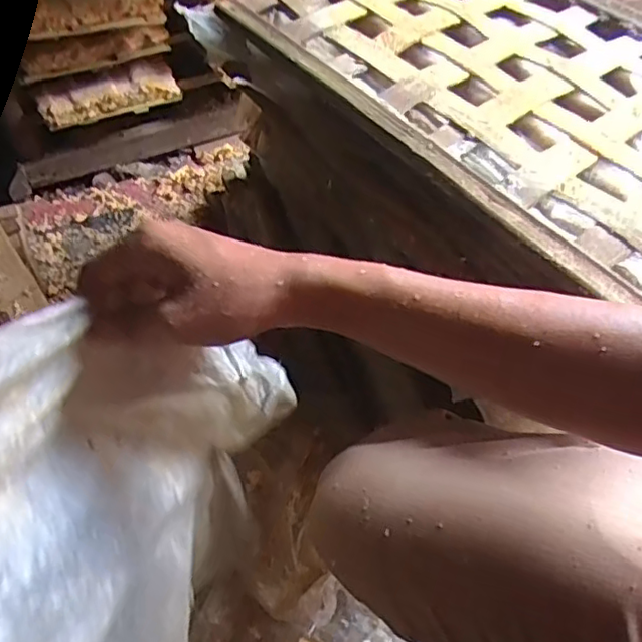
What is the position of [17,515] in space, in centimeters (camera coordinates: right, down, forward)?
(-15.7, 10.1, 31.7)

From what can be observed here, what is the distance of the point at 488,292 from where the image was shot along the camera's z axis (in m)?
0.337

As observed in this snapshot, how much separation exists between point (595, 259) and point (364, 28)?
39.8 cm

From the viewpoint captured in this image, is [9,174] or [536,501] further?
[9,174]

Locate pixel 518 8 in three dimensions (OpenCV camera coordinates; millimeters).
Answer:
(222, -351, 688)

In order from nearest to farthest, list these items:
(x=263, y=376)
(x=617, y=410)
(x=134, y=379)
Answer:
(x=617, y=410) → (x=134, y=379) → (x=263, y=376)

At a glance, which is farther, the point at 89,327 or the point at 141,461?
the point at 141,461

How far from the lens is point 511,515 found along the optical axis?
404mm

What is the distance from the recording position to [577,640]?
36.7 centimetres

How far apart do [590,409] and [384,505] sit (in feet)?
0.518

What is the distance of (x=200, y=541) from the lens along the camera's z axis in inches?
21.10

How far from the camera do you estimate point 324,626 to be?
644 mm

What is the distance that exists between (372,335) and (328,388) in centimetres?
35.9

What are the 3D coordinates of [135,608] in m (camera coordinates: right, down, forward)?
(-0.117, 0.181, 0.386)

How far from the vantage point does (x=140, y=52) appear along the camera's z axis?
1091mm

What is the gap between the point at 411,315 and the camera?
0.333 metres

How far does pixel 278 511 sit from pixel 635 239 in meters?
0.448

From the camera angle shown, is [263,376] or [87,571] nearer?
[87,571]

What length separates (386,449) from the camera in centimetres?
45.7

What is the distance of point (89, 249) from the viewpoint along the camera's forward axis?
1061 millimetres

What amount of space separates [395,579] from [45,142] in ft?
3.445

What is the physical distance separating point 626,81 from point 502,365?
397 millimetres

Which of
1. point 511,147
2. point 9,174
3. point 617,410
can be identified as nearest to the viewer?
point 617,410
